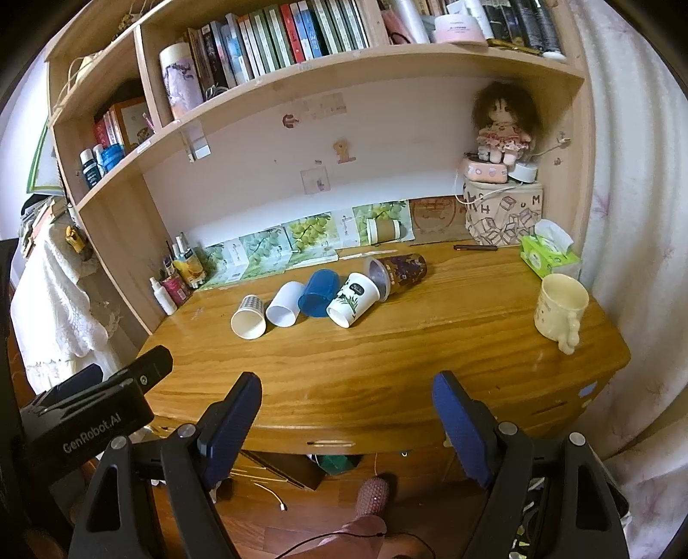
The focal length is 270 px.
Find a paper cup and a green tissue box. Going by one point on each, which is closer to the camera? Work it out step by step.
Paper cup: at (247, 323), depth ≈ 51.8 cm
Green tissue box: at (541, 255), depth ≈ 43.9 cm
Compare the depths: 43.9 < 51.8
Closer to the camera: green tissue box
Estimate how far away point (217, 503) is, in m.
0.839
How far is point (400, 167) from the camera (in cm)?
62.3
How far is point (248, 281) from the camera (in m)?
0.727
